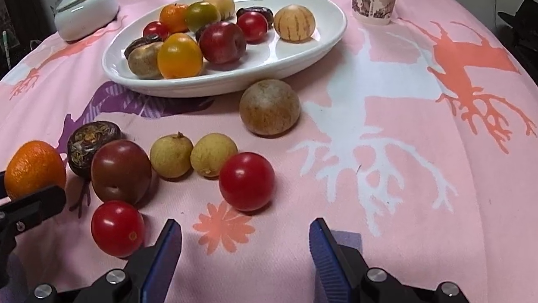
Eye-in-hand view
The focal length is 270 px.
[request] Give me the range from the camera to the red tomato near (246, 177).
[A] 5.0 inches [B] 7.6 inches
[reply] [A]
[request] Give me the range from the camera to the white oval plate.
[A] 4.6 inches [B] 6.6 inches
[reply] [B]
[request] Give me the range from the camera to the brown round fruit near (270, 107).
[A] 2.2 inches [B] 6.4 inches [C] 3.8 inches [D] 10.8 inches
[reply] [B]
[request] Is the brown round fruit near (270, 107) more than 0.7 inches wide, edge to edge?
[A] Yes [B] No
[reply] [A]
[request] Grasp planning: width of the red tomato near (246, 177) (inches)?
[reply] 1.1 inches
